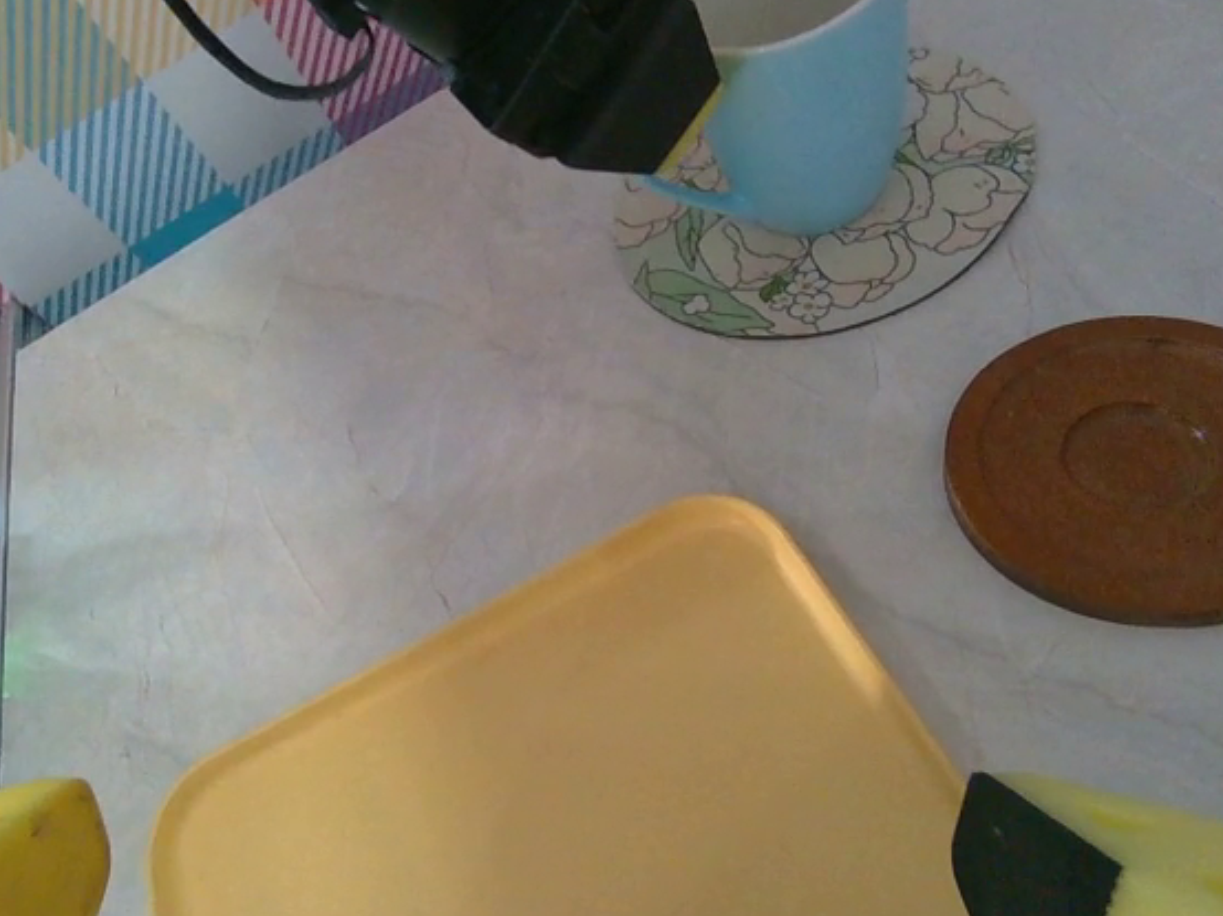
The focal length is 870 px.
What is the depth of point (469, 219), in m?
0.472
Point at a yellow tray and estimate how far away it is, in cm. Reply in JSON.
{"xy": [643, 784], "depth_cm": 28.5}
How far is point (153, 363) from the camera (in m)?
0.517
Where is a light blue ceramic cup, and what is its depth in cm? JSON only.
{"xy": [804, 126], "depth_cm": 31.6}
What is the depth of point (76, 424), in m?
0.514
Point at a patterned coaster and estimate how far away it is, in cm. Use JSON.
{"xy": [727, 277], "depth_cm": 38.2}
